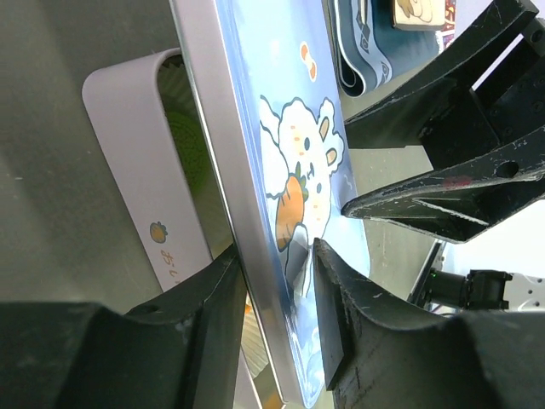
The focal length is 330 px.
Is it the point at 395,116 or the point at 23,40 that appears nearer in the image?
the point at 23,40

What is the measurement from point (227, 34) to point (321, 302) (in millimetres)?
90

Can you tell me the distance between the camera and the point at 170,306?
7.7cm

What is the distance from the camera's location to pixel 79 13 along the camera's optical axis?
0.426 feet

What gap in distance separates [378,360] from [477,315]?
24 mm

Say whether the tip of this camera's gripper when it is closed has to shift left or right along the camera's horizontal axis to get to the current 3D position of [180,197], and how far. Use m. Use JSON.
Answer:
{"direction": "left", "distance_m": 0.037}

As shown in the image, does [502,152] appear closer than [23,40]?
No

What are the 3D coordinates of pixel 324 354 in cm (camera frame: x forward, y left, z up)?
(10.7, -1.5, -4.8)

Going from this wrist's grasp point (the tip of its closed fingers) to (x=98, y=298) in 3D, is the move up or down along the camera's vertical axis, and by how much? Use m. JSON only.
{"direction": "down", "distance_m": 0.023}

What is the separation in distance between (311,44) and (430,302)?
1.962 feet

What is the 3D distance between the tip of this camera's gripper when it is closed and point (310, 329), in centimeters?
4.1

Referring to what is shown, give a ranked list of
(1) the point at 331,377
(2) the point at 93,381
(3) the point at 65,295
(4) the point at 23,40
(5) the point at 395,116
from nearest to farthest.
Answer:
(2) the point at 93,381 → (1) the point at 331,377 → (4) the point at 23,40 → (3) the point at 65,295 → (5) the point at 395,116

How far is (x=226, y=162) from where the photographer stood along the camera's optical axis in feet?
0.34

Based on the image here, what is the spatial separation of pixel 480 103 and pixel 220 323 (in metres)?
0.20

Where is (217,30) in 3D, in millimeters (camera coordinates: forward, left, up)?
(91, 16, 48)

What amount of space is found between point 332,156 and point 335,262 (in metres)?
0.08

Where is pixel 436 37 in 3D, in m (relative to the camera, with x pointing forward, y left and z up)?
(0.497, -0.241, 0.252)

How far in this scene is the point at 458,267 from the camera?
3.001 feet

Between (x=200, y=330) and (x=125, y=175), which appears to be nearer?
(x=200, y=330)

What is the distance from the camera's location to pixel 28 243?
0.12 m

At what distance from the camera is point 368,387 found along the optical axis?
0.208 ft

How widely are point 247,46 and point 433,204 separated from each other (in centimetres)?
12.9

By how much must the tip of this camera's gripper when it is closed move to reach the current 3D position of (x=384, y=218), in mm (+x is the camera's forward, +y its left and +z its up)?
(45, -62, 11)

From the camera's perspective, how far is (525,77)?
17.1 cm

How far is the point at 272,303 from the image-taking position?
0.12 meters

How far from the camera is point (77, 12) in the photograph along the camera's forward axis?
12.9 centimetres

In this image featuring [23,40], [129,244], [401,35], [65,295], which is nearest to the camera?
[23,40]
